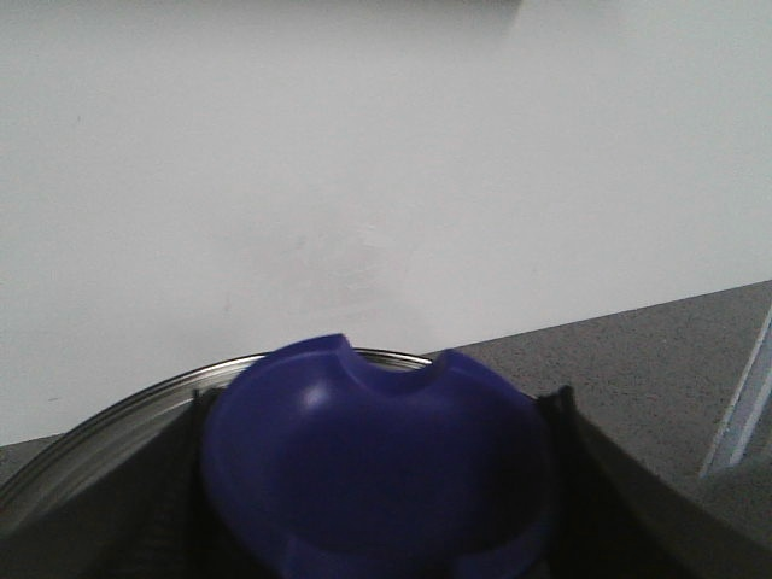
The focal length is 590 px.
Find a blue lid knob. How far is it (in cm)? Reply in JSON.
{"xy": [350, 469], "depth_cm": 10.5}
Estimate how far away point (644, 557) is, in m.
0.072
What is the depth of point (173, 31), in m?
0.291
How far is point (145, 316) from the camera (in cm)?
35.4
